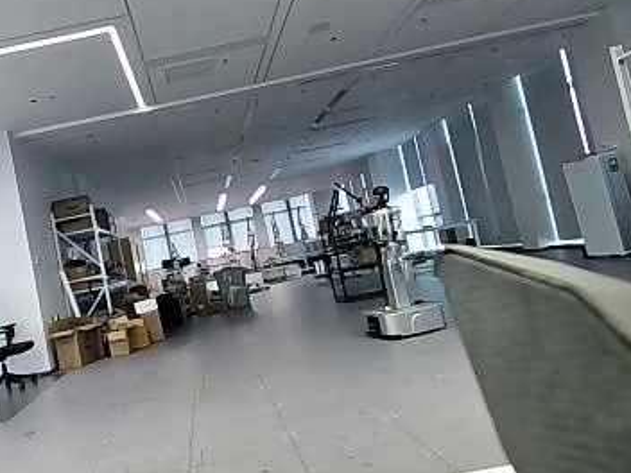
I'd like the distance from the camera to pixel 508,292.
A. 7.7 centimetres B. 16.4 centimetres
A
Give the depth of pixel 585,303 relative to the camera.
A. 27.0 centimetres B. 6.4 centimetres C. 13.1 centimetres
B
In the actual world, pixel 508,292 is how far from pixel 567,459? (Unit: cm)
2.1 centimetres.
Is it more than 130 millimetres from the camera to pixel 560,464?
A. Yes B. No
B
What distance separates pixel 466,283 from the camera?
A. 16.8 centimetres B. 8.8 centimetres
B
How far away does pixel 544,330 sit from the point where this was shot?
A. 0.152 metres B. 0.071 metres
B
